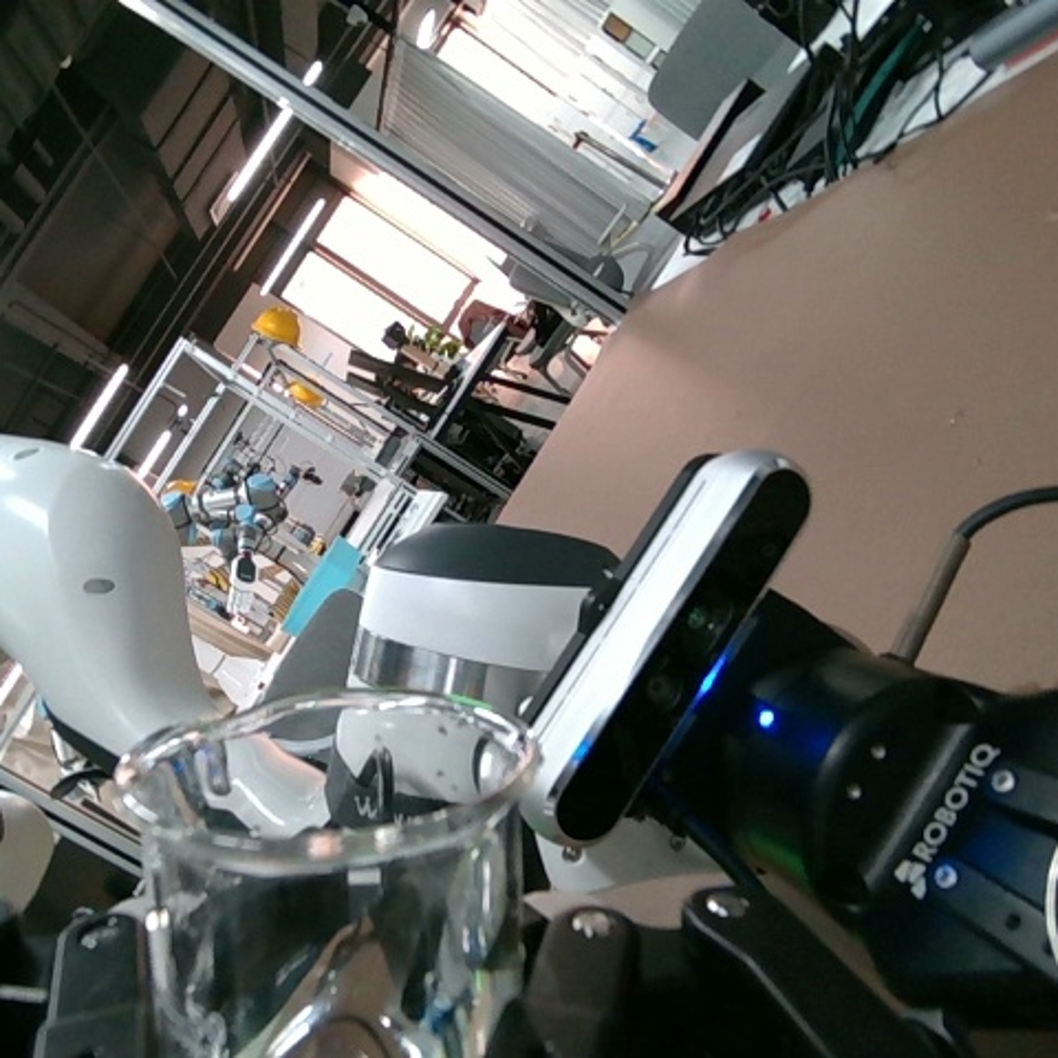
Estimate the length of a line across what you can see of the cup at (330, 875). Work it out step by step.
Physical size ≈ 4.7 cm
Edges: (144, 875), (519, 875)
Size in pixels = 519 − 144 = 375 px
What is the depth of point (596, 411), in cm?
119.6
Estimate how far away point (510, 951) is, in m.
0.105
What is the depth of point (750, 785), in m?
0.190
